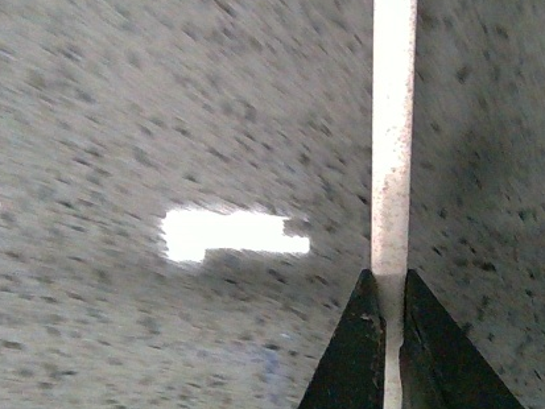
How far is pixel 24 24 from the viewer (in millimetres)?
129

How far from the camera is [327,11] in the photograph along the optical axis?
122mm

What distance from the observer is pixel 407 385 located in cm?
8.4

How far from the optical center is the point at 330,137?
127 mm

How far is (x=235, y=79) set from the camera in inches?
4.99

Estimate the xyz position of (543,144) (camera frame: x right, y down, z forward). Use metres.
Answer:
(0.063, -0.014, 0.116)

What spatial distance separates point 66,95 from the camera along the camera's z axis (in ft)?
0.43

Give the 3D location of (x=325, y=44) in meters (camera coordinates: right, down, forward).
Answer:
(0.013, -0.038, 0.123)

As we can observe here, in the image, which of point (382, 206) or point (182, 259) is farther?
point (182, 259)

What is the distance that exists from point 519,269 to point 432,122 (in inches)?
1.62

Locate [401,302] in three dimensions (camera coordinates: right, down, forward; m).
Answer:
(0.022, 0.017, 0.090)

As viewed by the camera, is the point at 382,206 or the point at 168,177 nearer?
the point at 382,206

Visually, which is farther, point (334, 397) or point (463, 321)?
point (463, 321)

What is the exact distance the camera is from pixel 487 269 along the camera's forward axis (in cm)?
12.3

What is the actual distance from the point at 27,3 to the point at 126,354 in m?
0.09

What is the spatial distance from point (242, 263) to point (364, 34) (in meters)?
0.06

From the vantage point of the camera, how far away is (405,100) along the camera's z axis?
0.08m

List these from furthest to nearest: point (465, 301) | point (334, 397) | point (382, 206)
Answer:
point (465, 301)
point (382, 206)
point (334, 397)

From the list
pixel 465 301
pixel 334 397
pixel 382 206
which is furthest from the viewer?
pixel 465 301

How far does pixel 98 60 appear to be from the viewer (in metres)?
0.13

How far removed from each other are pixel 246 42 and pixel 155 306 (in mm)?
71
